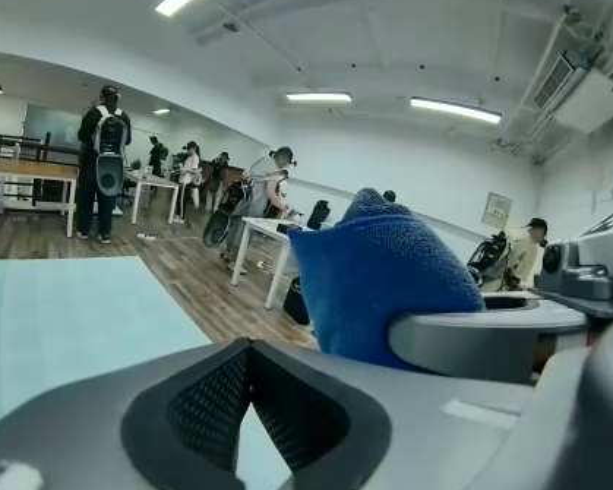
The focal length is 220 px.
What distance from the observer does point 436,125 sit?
377.8cm

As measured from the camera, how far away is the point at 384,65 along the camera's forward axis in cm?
275.8

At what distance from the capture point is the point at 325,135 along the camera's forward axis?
4707 millimetres

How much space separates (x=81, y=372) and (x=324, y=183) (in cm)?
494.7

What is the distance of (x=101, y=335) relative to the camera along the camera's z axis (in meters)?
0.309

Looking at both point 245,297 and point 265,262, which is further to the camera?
point 265,262

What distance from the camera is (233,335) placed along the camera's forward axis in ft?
5.023

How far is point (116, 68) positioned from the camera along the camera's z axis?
1820 mm

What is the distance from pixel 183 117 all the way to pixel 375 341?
23.266 ft

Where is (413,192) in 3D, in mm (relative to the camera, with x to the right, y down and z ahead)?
(2068, -972, 4158)

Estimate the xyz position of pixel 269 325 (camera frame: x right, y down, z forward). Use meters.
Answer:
(-0.295, 0.699, 1.837)

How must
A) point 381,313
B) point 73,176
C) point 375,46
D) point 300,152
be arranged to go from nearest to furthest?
point 381,313, point 73,176, point 375,46, point 300,152

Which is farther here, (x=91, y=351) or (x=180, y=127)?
(x=180, y=127)

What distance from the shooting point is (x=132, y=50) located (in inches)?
73.83

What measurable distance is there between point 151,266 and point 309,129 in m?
4.493

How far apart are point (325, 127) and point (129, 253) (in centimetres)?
459.4

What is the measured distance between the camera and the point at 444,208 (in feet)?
13.041

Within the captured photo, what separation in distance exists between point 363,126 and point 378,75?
1333mm

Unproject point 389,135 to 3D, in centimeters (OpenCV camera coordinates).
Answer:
(175.0, -215.1, 419.8)

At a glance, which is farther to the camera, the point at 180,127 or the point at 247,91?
the point at 180,127

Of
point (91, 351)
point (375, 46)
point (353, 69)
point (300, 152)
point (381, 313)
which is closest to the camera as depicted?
point (381, 313)

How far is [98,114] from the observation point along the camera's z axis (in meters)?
1.321

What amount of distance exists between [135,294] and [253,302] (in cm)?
168.0
